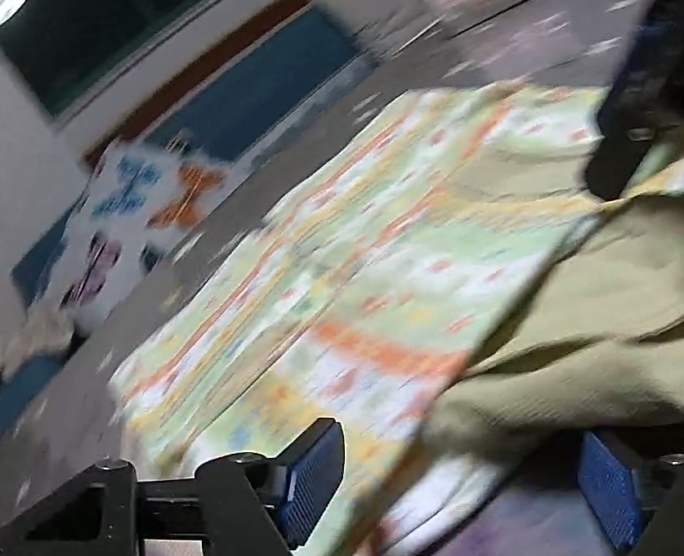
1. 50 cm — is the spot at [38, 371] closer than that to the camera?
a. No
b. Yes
a
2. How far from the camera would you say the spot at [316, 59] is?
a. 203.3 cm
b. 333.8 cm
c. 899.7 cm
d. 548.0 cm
a
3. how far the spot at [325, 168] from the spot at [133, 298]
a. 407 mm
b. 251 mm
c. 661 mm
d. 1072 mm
b
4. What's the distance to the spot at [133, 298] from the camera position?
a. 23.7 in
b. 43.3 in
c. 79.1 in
a
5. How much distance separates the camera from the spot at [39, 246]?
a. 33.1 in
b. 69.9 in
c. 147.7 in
b
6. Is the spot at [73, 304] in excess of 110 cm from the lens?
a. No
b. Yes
b
